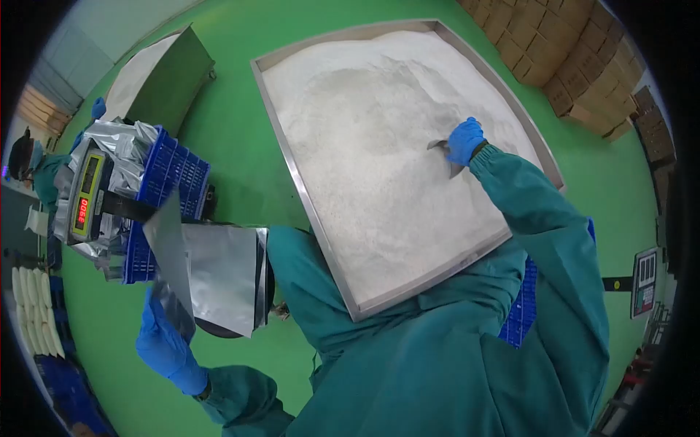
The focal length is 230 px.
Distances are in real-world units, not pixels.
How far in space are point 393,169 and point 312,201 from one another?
0.677 ft

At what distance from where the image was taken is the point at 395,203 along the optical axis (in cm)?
50.5

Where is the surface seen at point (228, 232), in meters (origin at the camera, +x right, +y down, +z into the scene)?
(-0.263, 0.021, 0.475)

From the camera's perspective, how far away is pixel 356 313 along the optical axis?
0.410 metres

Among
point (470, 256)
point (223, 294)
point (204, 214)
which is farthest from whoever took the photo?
point (204, 214)

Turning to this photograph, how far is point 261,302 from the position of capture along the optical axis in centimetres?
48.0

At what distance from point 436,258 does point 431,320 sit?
0.620 feet

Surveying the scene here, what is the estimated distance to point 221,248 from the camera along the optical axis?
0.473 m

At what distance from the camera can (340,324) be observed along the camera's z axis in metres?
0.435

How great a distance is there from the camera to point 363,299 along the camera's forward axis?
0.467 meters

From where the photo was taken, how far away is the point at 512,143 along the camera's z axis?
0.463 metres

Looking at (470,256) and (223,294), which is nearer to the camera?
(470,256)

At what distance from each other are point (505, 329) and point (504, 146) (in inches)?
25.03

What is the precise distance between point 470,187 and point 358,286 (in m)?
0.405

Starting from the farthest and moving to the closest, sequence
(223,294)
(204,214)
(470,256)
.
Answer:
(204,214) > (223,294) > (470,256)

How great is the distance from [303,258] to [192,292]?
0.323 m

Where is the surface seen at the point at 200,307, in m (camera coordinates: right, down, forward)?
(-0.353, 0.212, 0.453)

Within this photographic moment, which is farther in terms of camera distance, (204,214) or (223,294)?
(204,214)

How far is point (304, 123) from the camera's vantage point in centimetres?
51.2

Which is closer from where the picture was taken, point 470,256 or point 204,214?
point 470,256

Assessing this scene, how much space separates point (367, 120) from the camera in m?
0.539

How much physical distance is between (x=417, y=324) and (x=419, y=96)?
0.524 metres

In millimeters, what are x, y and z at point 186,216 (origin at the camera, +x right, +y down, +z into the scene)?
(-695, -32, 834)
